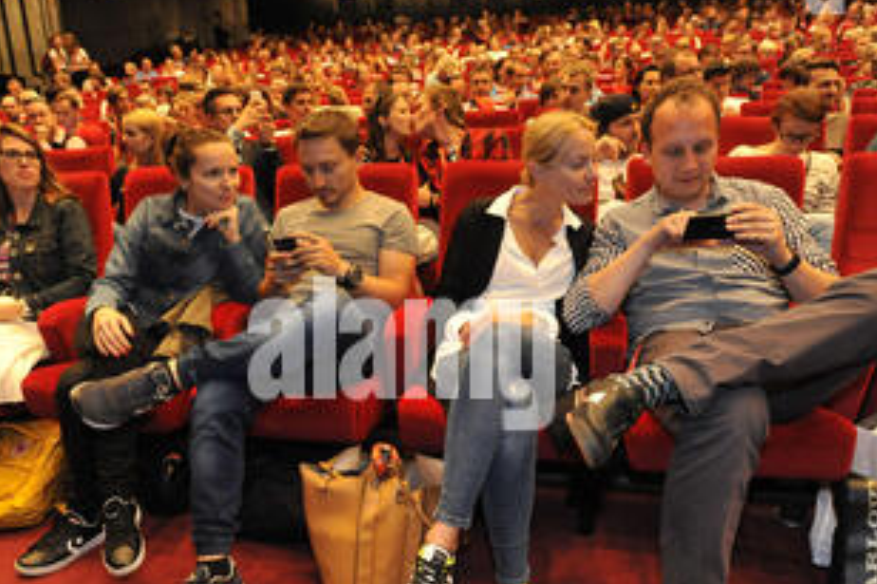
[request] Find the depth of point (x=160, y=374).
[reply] approx. 1.78 m
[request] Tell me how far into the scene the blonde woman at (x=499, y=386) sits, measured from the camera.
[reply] approx. 1.57 m
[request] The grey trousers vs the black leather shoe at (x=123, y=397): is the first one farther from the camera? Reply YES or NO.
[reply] NO
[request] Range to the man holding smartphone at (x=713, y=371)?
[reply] approx. 1.46 m
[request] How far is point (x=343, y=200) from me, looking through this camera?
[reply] approx. 2.02 m
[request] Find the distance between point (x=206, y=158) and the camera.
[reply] approx. 1.92 m
